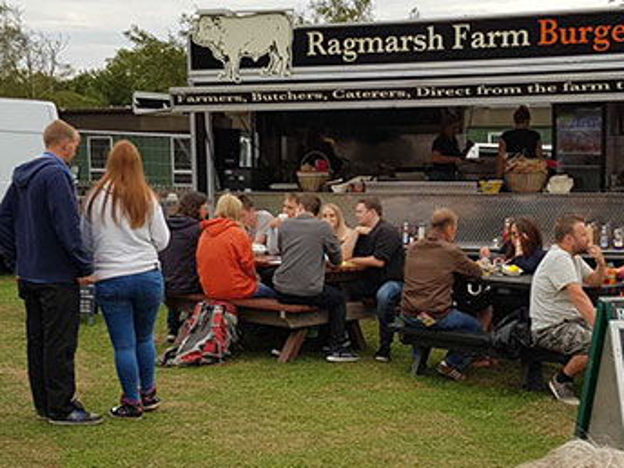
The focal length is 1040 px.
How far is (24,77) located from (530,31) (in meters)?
30.7

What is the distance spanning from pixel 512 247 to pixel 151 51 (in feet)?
101

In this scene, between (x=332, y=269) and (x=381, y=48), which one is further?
(x=381, y=48)

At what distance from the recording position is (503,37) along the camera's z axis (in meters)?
11.5

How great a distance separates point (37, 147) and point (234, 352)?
632cm

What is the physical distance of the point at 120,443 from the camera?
641 cm

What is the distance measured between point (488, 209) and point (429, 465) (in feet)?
19.3

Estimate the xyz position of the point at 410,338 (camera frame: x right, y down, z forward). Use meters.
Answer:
(0.79, 0.83, 8.28)

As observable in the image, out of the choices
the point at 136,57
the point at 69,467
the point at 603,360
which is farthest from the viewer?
the point at 136,57

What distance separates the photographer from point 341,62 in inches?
490

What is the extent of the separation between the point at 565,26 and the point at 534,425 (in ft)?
18.7

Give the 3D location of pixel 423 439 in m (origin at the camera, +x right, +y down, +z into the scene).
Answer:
(0.70, 1.29, 6.45)

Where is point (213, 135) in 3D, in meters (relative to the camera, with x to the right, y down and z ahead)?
(-1.23, -1.25, 13.42)

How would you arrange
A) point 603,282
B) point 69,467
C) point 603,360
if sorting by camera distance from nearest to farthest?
point 603,360, point 69,467, point 603,282

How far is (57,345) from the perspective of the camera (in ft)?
21.8

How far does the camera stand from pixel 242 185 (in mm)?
13511

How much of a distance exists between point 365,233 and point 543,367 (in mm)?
2351

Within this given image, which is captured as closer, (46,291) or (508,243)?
(46,291)

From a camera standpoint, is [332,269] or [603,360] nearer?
[603,360]

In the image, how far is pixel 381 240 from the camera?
9499 millimetres

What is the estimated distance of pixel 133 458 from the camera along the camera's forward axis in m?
6.10

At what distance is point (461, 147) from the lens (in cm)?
1395

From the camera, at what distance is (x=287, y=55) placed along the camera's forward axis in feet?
41.2
